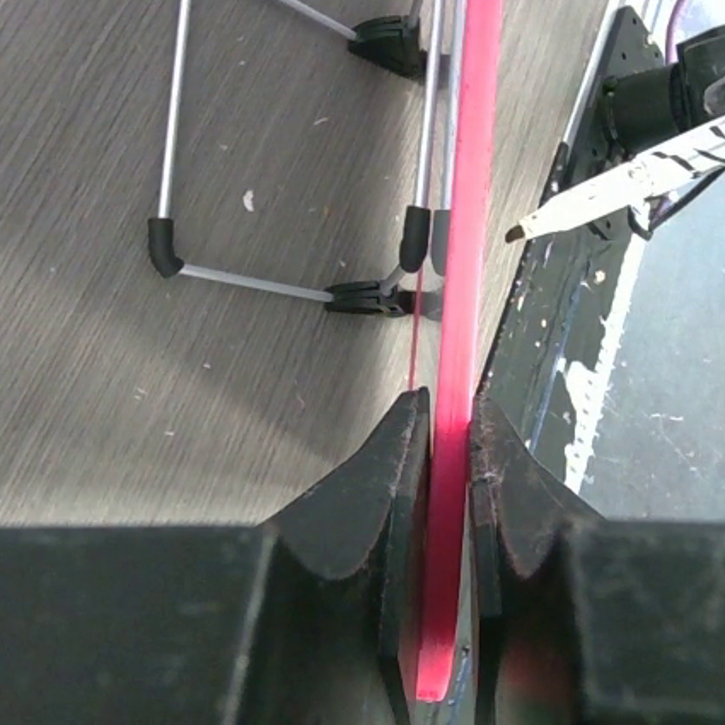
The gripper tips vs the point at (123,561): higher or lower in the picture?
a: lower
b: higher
b

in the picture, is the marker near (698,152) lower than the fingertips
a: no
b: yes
a

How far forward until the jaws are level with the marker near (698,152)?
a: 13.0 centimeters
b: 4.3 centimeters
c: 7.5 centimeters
b

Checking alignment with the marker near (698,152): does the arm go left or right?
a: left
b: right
b

